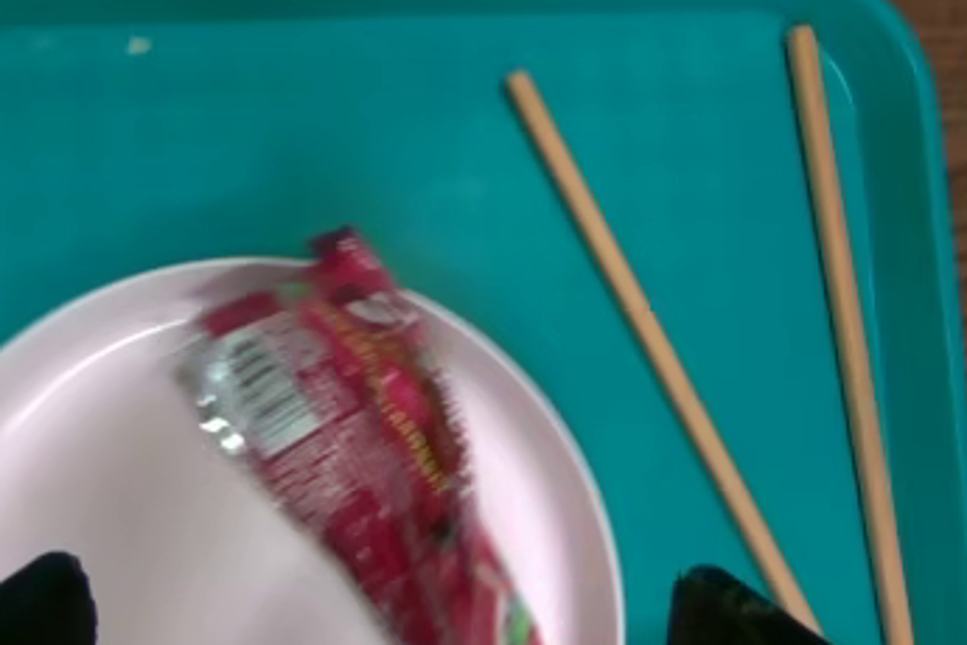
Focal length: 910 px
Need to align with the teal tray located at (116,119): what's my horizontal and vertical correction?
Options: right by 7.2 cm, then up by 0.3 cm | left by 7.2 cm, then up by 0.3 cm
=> left by 7.2 cm, then up by 0.3 cm
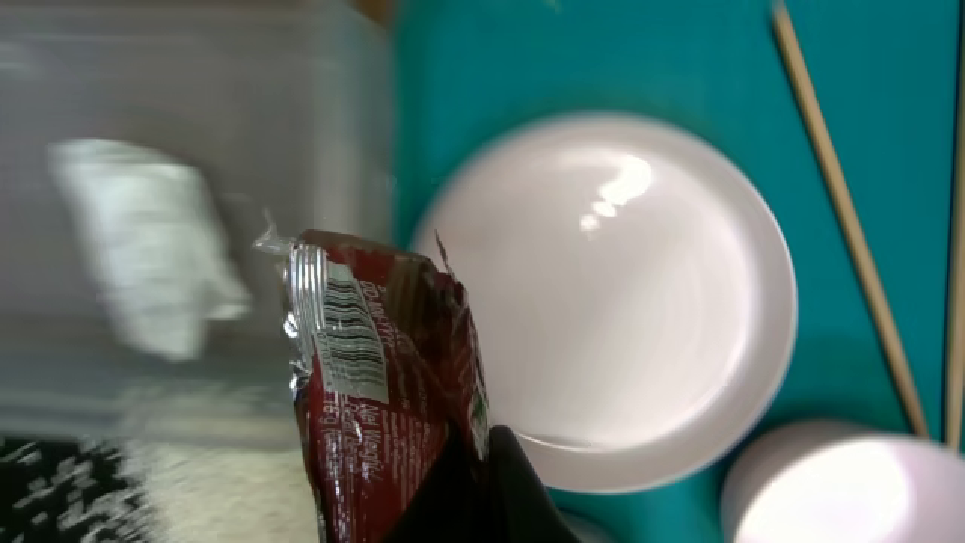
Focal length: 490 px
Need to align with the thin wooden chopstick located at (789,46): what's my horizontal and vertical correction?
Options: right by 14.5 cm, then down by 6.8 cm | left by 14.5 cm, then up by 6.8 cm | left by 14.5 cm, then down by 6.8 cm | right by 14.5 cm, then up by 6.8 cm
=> right by 14.5 cm, then up by 6.8 cm
